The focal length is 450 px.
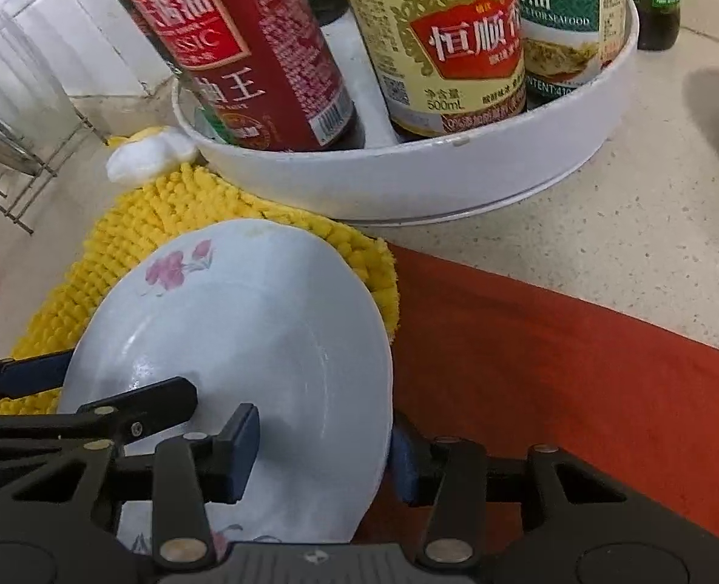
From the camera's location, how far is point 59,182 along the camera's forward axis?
0.36m

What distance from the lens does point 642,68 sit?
237 millimetres

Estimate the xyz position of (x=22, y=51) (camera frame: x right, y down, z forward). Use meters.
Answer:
(-0.278, -0.212, 0.264)

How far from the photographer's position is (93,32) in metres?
0.25

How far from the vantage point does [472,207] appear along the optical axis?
198 mm

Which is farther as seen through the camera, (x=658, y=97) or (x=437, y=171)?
(x=658, y=97)

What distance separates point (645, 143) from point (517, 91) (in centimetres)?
10.8

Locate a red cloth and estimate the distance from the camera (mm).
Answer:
(585, 370), 160 mm

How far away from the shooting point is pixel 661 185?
0.630ft

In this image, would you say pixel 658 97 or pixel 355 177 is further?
pixel 658 97

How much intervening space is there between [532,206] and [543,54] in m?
0.07

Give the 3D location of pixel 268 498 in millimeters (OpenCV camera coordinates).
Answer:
(-28, 65, 131)

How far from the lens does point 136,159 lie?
0.26 meters

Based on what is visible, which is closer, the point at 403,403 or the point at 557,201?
the point at 403,403

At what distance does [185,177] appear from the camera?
0.849ft

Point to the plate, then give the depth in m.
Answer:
(239, 370), 0.156 m

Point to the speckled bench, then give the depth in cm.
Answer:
[664,230], 18.0 cm

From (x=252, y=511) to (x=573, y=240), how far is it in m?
0.17

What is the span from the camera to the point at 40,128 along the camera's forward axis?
32.1 centimetres

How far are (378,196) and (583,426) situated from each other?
0.12 m
